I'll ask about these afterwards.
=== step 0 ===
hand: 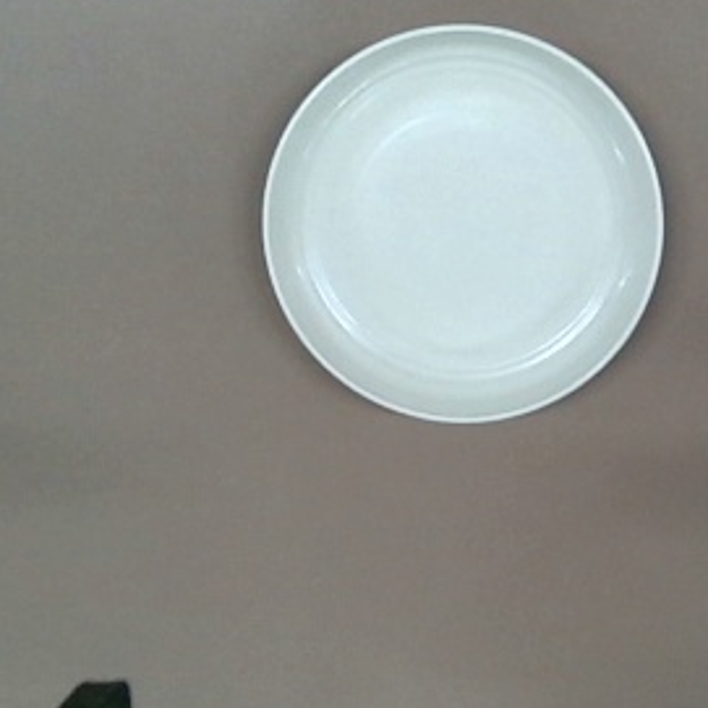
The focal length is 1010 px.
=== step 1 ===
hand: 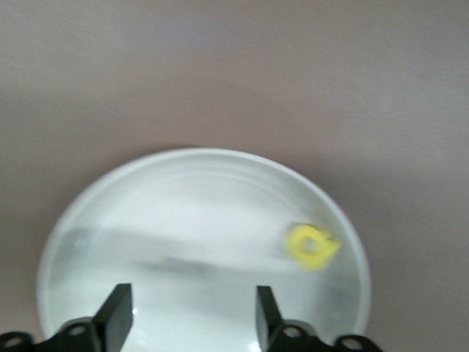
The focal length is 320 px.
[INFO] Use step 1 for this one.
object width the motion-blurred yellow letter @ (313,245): 3.3 cm
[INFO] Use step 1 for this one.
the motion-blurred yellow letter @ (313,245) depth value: 20.2 cm
